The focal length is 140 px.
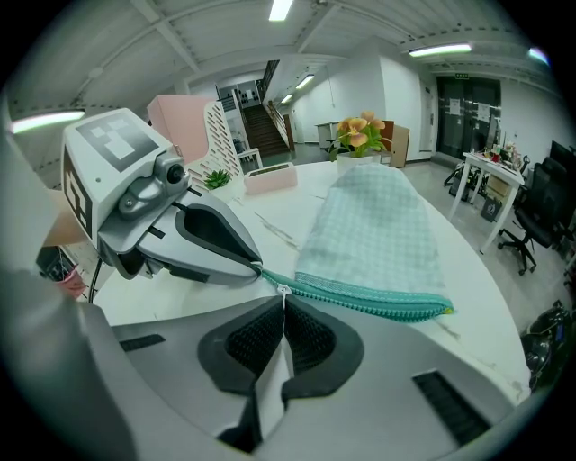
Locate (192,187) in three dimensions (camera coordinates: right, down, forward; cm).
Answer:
(-10.2, -4.4, 12.7)

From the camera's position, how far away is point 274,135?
13.653ft

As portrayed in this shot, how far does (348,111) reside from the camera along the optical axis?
2.540 metres

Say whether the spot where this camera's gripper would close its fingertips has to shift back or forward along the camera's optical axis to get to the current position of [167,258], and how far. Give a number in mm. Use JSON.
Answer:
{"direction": "back", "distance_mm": 31}

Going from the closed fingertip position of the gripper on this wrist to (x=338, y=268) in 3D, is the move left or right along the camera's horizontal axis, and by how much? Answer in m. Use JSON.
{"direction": "right", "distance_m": 0.052}

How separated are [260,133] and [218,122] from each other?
472.7cm

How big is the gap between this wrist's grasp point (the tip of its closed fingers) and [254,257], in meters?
0.041

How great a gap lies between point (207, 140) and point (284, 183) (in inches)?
11.13

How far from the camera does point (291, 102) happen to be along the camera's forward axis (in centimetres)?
381.8

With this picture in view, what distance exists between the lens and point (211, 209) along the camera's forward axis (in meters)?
0.127

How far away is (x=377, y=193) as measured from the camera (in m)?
0.140

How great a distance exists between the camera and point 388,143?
2017 millimetres

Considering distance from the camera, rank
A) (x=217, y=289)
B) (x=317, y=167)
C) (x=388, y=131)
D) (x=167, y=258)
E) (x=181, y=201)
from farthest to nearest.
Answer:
1. (x=388, y=131)
2. (x=317, y=167)
3. (x=217, y=289)
4. (x=181, y=201)
5. (x=167, y=258)

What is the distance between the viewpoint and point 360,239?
128 millimetres

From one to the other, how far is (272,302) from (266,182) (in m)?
0.294

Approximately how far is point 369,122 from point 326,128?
3974mm

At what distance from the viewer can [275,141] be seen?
424.5 centimetres

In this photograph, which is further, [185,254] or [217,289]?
[217,289]

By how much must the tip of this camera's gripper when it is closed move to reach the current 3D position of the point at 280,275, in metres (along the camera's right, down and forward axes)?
(0.001, -0.004, 0.027)

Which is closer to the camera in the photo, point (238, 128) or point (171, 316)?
point (171, 316)

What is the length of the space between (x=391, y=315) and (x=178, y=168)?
222mm

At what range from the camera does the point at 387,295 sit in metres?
0.095

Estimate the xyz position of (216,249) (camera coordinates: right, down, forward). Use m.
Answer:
(-0.058, 0.018, 0.105)

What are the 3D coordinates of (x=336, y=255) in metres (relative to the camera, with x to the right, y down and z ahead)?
(0.046, 0.025, 0.118)

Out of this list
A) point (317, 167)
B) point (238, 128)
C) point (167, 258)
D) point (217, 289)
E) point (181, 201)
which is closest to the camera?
point (167, 258)

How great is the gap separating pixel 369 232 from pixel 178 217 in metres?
0.184

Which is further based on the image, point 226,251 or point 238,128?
point 238,128
